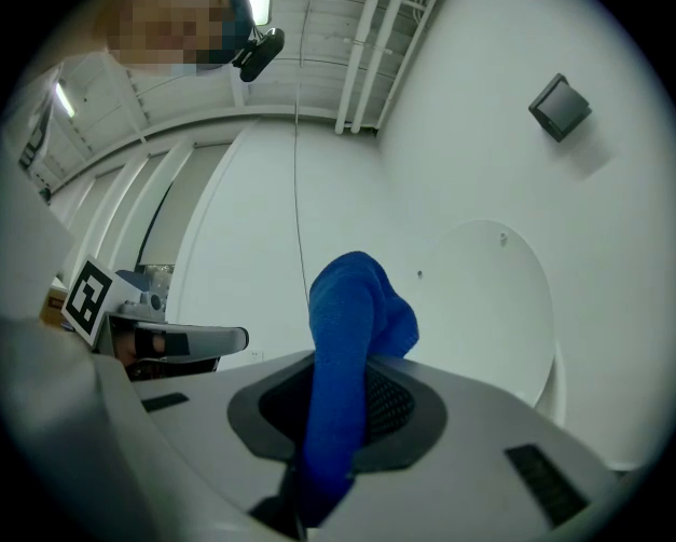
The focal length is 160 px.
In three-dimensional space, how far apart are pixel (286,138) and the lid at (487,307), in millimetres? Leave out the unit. 1960
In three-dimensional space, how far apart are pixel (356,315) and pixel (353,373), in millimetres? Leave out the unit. 32
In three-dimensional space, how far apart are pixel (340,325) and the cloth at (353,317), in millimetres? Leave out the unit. 9
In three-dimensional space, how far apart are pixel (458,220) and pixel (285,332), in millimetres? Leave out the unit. 1036
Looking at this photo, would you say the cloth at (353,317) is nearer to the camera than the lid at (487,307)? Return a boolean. True
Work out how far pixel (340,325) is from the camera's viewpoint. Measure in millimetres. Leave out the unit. 89
